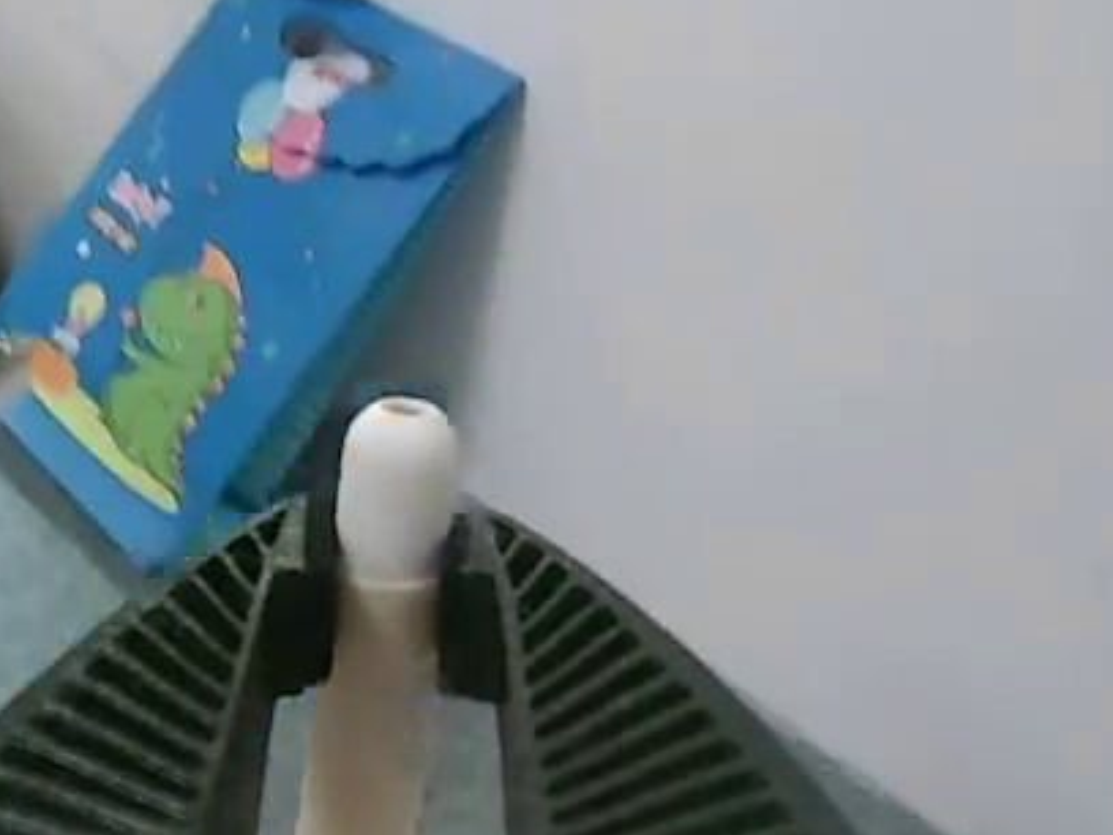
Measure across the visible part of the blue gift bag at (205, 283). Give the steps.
Real size ≈ 27.8 cm
Opposite edges: (73, 496), (378, 7)
Size in the image = √((378 - 73)² + (496 - 7)²) = 576 px
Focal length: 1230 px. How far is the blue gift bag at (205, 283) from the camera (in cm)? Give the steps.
Depth = focal length · real size / size in the image = 1230 · 27.8 / 576 = 59.4 cm
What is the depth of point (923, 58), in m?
0.43
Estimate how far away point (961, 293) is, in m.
0.43
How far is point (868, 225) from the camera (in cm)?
45.2
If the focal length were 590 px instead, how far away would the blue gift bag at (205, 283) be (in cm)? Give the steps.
Depth = focal length · real size / size in the image = 590 · 27.8 / 576 = 28.5 cm
